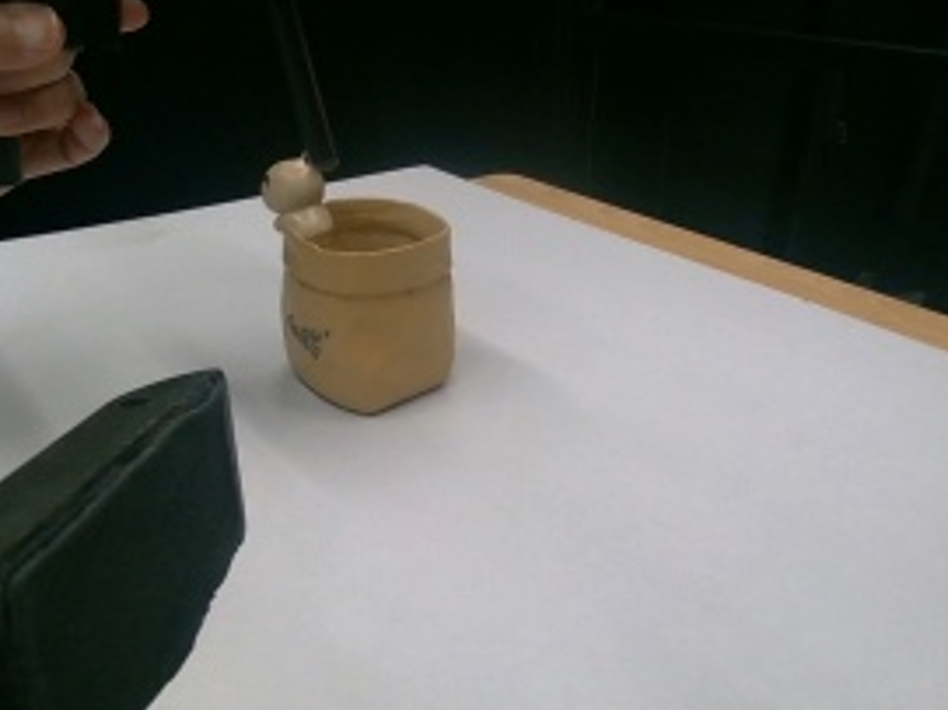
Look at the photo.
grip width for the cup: 73 millimetres
